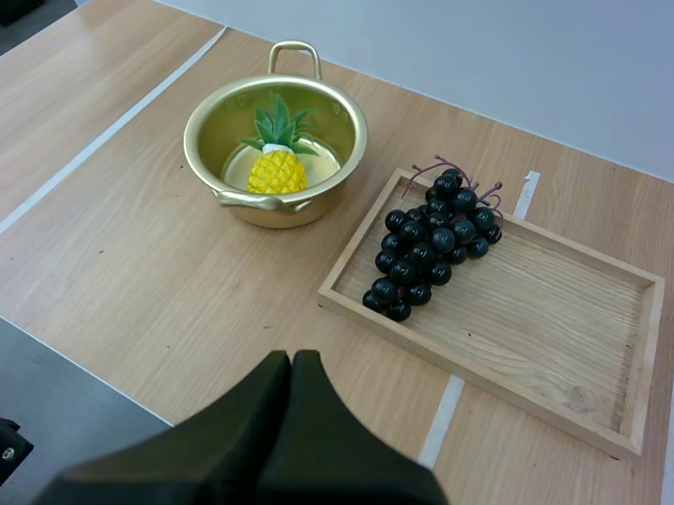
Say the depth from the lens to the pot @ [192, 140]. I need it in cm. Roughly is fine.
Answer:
37 centimeters.
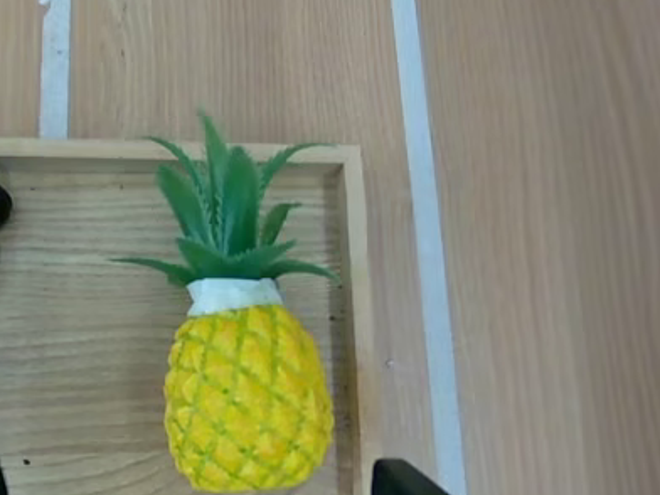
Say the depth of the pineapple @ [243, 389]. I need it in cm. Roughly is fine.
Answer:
20 centimeters.
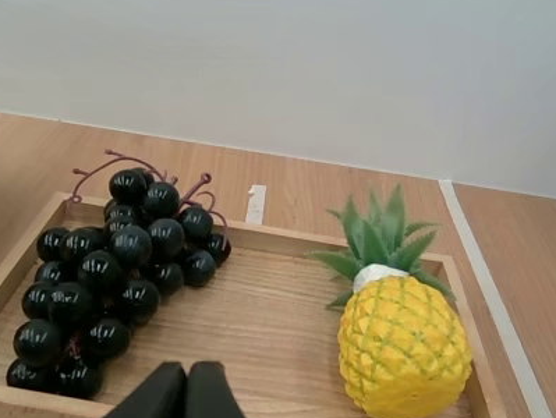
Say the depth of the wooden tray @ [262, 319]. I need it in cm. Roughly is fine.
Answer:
30 centimeters.
